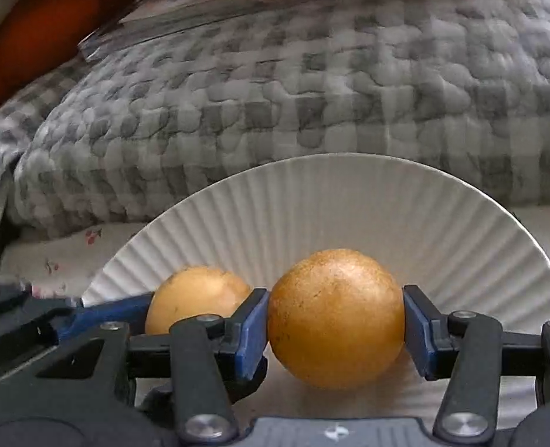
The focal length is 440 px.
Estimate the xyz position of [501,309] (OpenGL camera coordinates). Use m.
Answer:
(0.076, -0.031, -0.133)

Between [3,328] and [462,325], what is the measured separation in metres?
0.148

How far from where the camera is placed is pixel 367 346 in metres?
0.123

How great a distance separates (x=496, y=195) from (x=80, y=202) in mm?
271

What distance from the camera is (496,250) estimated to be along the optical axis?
14.3cm

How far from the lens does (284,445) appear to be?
0.056 meters

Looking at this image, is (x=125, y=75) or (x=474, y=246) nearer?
(x=474, y=246)

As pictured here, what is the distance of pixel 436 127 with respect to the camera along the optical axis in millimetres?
194

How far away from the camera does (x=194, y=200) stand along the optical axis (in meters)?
0.220

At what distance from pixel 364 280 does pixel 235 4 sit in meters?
0.292

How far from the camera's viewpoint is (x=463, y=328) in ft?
0.314

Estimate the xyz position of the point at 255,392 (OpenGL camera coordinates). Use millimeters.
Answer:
(-10, -72, -177)

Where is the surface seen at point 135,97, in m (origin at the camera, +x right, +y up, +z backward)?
(-0.097, 0.083, -0.278)

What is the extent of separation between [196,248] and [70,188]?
14.0cm

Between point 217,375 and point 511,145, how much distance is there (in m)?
0.173

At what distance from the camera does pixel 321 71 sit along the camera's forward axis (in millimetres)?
225

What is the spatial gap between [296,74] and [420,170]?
0.310 ft

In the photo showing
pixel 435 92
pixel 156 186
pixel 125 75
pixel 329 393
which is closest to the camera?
pixel 329 393

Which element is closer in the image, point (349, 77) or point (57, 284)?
point (349, 77)

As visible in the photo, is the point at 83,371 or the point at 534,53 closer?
the point at 83,371

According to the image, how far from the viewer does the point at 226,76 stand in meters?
0.252

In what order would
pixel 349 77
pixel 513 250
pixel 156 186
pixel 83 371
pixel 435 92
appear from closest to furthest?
pixel 83 371, pixel 513 250, pixel 435 92, pixel 349 77, pixel 156 186

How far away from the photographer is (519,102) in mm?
177
